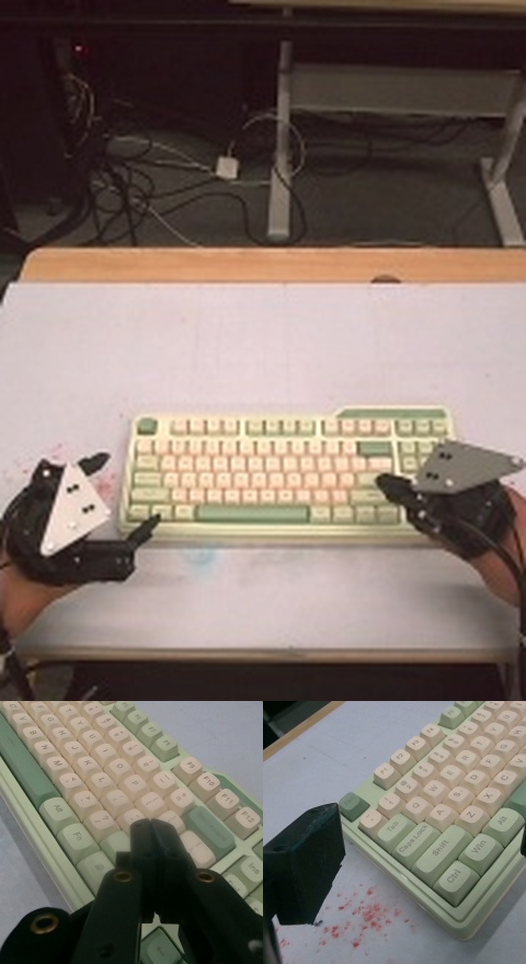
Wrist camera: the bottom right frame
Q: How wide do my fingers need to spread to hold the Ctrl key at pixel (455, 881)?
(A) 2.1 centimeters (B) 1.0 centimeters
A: A
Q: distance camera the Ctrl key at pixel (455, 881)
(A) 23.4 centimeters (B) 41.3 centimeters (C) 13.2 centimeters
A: C
